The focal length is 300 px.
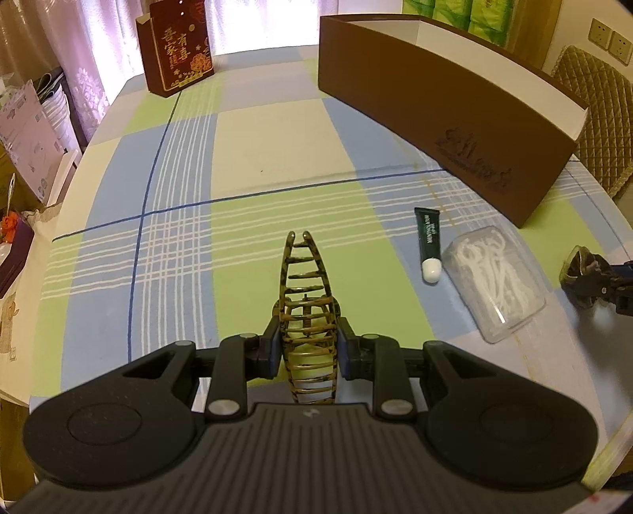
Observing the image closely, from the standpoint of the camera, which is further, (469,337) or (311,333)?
(469,337)

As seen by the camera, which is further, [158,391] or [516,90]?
[516,90]

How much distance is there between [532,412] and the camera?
0.154 ft

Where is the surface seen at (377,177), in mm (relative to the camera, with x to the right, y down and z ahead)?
(68, -75, 287)

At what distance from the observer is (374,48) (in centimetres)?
27.2

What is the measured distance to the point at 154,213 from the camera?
0.256 m

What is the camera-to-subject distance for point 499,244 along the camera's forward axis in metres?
0.205

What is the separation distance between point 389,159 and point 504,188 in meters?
0.129

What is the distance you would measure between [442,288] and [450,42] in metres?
0.451

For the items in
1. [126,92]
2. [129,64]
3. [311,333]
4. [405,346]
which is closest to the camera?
[311,333]

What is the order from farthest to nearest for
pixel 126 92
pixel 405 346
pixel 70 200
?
pixel 126 92
pixel 70 200
pixel 405 346

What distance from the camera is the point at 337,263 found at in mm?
228

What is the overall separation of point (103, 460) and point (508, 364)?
9.46 inches

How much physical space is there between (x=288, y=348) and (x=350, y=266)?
11.2cm

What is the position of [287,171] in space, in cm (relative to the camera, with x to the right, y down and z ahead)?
(-2.3, -8.0, 28.8)

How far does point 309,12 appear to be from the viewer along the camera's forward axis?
41.99 inches

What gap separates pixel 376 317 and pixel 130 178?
295 mm

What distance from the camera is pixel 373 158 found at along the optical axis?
0.303 m

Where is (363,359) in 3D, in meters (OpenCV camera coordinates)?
(0.018, 0.038, 0.097)

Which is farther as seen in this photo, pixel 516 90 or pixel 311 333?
pixel 516 90

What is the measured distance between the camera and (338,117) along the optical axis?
1.148 feet

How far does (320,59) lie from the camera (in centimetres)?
35.2

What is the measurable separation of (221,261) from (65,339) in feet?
0.527
